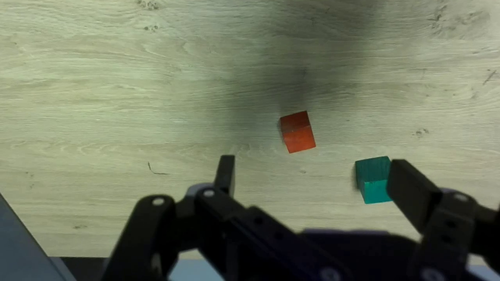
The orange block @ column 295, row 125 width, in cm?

4.2 cm

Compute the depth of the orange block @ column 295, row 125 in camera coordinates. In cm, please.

40.5 cm

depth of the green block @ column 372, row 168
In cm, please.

44.4 cm

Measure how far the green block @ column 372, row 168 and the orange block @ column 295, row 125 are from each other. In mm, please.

146 mm

